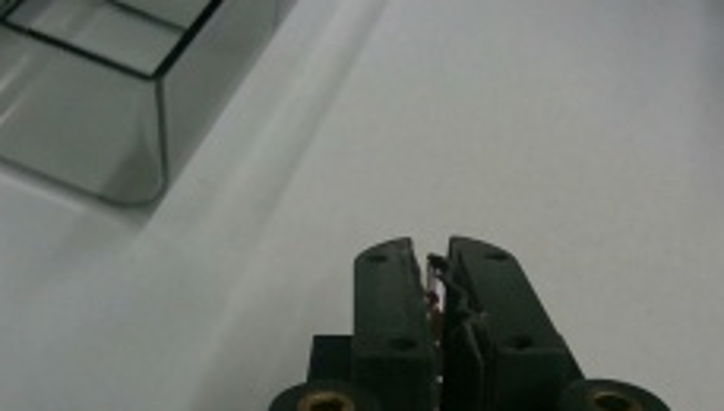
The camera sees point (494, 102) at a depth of 20 centimeters.
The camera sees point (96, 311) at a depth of 14 centimeters.
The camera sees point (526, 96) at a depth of 21 centimeters.
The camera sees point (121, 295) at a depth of 15 centimeters.
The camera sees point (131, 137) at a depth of 14 centimeters.
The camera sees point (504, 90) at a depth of 21 centimeters.
